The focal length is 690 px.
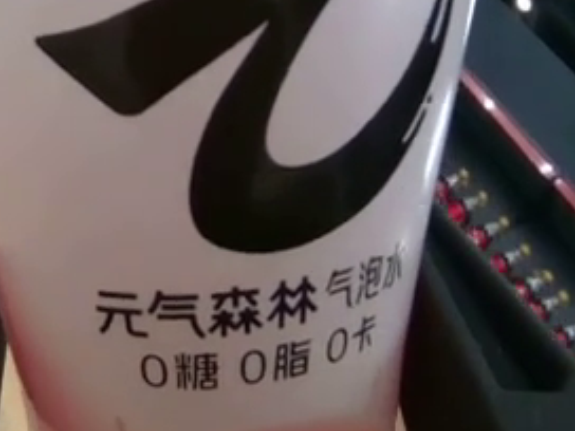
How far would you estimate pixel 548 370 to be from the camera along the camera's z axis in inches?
3.45

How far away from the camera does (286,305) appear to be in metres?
0.075

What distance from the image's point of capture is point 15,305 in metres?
0.076

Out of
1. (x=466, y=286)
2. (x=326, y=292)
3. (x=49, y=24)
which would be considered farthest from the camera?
(x=466, y=286)

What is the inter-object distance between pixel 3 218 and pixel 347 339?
1.60 inches

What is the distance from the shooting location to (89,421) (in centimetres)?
8.0

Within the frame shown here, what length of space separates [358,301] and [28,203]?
0.037 metres

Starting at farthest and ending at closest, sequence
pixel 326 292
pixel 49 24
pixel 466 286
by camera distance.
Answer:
pixel 466 286
pixel 326 292
pixel 49 24

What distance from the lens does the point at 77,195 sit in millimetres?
65

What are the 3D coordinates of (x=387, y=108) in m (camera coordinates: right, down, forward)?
(0.009, -0.010, 0.069)

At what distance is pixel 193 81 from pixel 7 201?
2.4cm

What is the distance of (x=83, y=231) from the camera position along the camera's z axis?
0.220ft

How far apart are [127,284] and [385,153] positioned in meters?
0.029

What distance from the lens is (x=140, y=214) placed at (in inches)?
2.61

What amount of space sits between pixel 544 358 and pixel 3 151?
0.066 m

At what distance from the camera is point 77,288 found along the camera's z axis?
0.232ft

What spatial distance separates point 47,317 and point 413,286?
45 millimetres

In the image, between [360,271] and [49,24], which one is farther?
[360,271]

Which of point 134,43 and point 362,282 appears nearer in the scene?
point 134,43

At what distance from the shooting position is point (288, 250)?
72 mm

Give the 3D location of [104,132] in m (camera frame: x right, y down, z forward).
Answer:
(-0.017, -0.008, 0.062)

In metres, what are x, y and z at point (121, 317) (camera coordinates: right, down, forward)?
(-0.018, 0.011, 0.072)

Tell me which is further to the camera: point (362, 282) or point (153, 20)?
point (362, 282)
